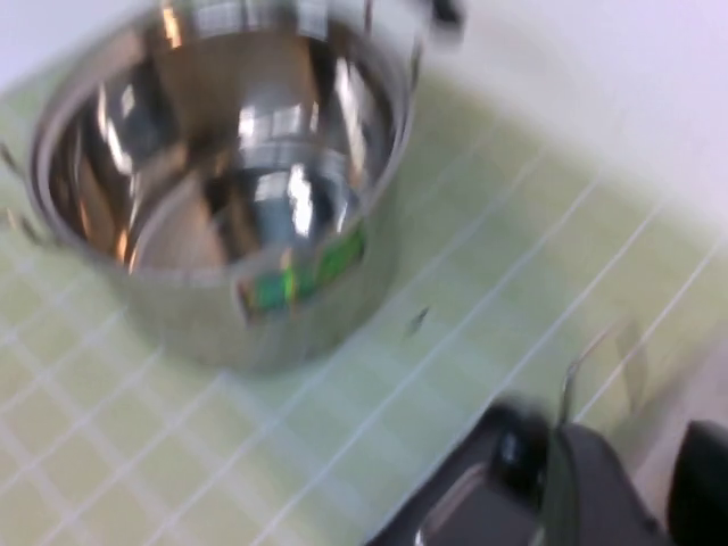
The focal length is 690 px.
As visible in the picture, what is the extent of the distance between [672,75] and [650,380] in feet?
0.654

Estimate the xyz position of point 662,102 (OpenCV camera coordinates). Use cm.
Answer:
(20.5, -12.6, 47.5)

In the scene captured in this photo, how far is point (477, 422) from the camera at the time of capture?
43.6 cm

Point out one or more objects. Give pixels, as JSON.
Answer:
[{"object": "rack wire", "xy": [569, 387]}]

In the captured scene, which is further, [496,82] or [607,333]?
[496,82]

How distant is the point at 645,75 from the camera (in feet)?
1.539

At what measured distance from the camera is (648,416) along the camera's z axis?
0.442 metres

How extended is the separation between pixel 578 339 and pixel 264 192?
0.256 m

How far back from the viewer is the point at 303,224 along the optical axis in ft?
1.706

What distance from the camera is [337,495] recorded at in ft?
1.389

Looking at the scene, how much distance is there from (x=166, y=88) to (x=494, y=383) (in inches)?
12.00

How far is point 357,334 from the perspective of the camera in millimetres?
484

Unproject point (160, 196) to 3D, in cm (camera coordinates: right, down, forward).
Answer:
(-15.2, -6.9, 52.3)

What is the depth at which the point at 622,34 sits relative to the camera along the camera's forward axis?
1.504 feet

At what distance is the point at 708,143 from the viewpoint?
1.547 feet

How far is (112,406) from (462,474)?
23.7cm

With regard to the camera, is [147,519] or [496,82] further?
[496,82]
